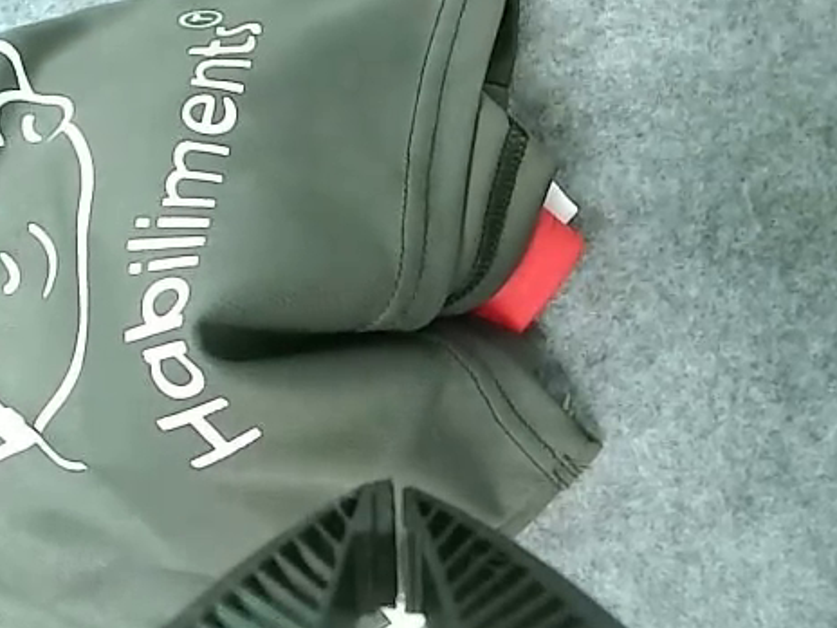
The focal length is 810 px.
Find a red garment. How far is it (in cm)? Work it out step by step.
Position in the image: (531, 277)
Edge pixels: (502, 327), (574, 206)
Apparent size = √((574 - 502)² + (327 - 206)²) = 141 px
True size ≈ 4.6 cm
Distance = focal length · true size / apparent size = 810 · 4.6 / 141 = 26.4 cm
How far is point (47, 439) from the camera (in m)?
0.225
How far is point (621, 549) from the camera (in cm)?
26.8
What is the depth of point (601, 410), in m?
0.269
